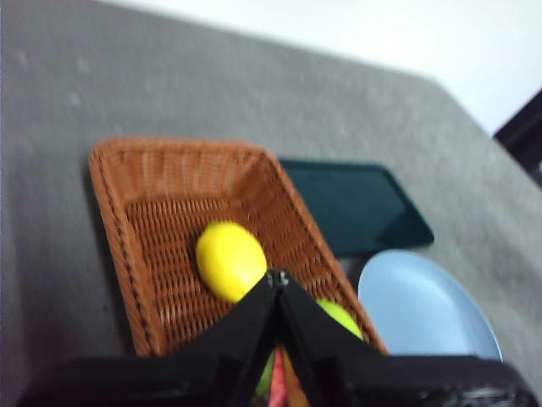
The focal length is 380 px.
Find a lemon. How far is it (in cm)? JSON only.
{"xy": [230, 258], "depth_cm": 32.7}
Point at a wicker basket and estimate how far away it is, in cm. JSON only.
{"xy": [161, 188], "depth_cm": 39.7}
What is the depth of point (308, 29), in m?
0.823
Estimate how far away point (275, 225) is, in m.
0.415
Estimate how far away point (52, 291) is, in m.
0.307
